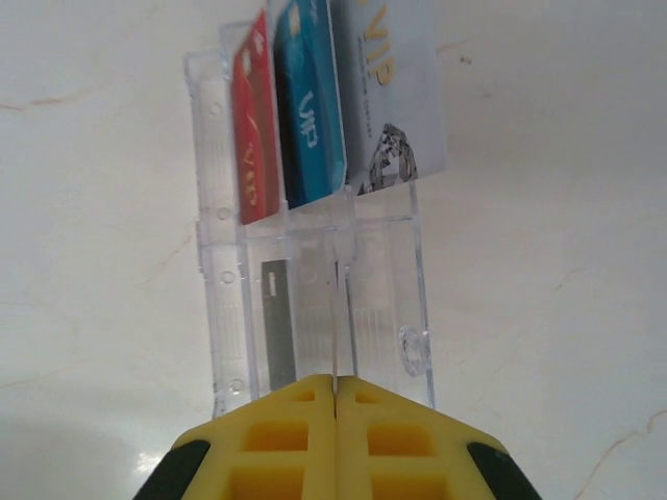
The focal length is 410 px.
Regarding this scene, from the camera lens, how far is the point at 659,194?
0.23 m

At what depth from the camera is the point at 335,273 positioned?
23.0cm

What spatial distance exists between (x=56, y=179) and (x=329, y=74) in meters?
0.18

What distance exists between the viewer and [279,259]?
9.05 inches

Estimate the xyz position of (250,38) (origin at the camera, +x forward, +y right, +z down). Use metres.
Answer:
(0.188, -0.037, -0.098)

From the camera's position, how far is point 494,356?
232 mm

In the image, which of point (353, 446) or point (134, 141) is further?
point (134, 141)

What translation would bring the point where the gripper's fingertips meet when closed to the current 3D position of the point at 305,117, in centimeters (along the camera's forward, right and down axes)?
(6.9, -1.2, -8.7)

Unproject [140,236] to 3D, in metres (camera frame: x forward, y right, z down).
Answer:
(0.235, -0.110, -0.007)

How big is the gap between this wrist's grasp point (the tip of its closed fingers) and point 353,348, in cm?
13.9

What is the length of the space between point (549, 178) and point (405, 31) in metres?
0.14

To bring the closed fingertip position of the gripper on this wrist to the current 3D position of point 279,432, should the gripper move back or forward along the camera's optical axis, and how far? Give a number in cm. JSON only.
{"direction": "back", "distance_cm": 2.2}

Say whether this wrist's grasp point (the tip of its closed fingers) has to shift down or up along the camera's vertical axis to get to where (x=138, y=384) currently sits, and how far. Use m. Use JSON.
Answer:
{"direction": "down", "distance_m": 0.044}

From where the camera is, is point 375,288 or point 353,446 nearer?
point 353,446

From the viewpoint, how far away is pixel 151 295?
234 mm

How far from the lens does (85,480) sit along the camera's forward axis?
23.2cm

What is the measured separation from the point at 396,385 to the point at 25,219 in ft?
0.77

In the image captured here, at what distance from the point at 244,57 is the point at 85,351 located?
0.18m

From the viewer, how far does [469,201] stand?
0.23 m

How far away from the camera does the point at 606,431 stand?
0.23 meters

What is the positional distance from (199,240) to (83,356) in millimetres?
95

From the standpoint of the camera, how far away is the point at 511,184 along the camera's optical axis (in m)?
0.23

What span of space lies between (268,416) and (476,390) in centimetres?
19.2

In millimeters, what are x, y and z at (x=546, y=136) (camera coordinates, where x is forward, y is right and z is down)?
(234, 124, -65)

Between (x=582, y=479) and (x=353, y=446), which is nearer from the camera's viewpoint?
(x=353, y=446)
